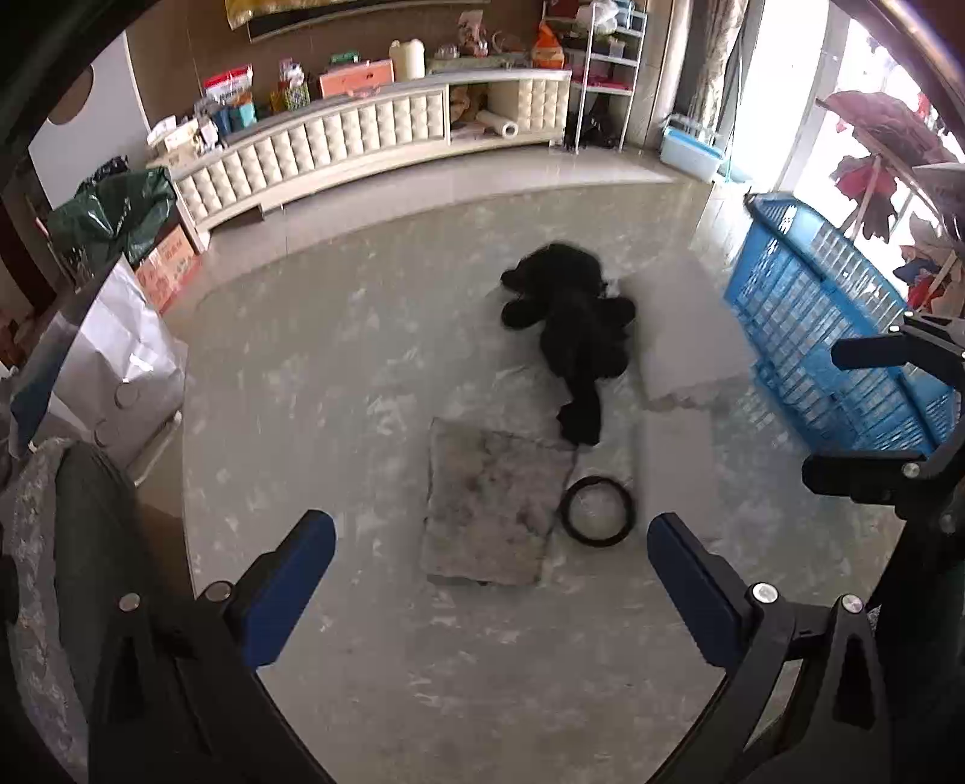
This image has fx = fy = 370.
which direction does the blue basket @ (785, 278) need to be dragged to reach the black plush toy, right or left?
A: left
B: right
A: left

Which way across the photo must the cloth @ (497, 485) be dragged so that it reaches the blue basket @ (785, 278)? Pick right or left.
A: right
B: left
A: right

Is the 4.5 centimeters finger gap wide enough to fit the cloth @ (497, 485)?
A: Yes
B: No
B: No

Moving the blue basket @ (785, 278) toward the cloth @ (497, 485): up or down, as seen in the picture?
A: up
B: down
B: down

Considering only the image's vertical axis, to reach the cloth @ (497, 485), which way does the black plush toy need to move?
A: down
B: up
A: down

